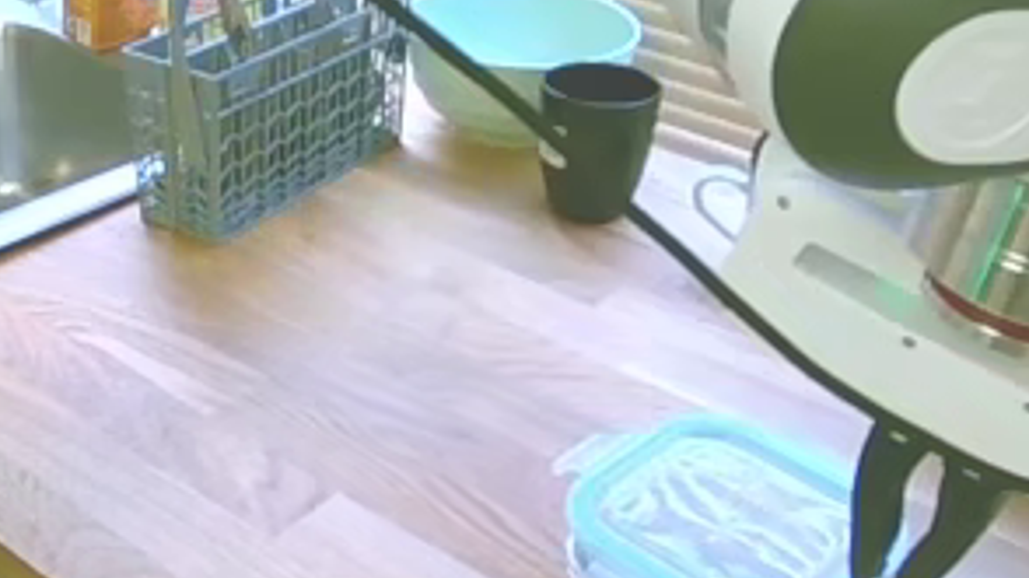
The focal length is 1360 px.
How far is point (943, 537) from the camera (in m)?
0.506
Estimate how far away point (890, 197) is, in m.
0.469
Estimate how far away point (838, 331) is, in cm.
49.7
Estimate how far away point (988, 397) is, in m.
0.463
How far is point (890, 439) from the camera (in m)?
0.507
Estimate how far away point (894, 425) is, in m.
0.504
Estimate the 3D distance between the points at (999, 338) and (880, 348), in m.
0.042
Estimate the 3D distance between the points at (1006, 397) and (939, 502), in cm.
6.1
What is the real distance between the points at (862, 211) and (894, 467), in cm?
10.6
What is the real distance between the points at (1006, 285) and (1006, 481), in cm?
9.9
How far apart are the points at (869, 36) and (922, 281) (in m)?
0.170
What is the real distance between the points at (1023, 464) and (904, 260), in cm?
7.9
